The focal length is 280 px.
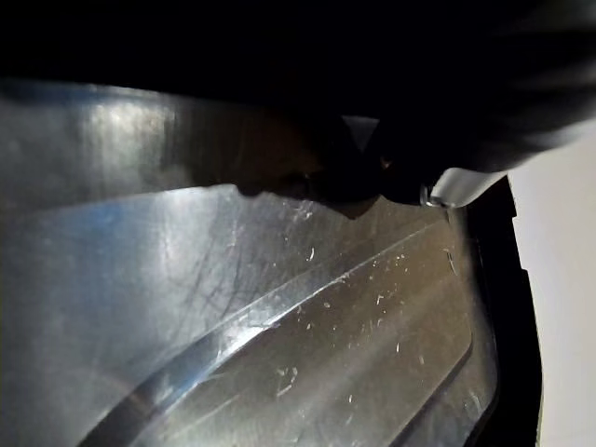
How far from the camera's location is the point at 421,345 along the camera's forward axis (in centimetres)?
16.1

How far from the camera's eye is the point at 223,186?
0.295 ft

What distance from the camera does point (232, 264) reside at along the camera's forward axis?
90mm

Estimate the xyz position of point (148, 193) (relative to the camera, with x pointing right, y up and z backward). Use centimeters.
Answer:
(-4.2, 1.0, -7.6)

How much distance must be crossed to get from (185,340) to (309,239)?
5.6cm

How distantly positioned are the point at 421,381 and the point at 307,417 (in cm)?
8.2

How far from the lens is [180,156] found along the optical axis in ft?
0.265

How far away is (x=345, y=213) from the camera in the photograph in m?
0.128

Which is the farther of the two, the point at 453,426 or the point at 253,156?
the point at 453,426

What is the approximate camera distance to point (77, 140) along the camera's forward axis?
0.215ft

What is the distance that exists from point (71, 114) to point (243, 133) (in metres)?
0.045

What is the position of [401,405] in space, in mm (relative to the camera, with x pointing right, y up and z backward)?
(48, -89, -145)

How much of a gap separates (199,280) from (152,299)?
0.013 meters

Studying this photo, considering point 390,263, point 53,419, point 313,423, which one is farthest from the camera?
point 390,263

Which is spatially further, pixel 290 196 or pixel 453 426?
pixel 453 426

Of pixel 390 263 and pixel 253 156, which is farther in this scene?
pixel 390 263

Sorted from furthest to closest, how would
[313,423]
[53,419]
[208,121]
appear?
[313,423], [208,121], [53,419]

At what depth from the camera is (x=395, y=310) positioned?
0.480ft

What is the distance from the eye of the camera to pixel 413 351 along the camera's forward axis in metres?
0.155

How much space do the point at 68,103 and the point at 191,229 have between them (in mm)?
40

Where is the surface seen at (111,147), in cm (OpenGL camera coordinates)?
(-4.9, 2.1, -7.0)

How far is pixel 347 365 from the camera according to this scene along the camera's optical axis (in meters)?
0.121
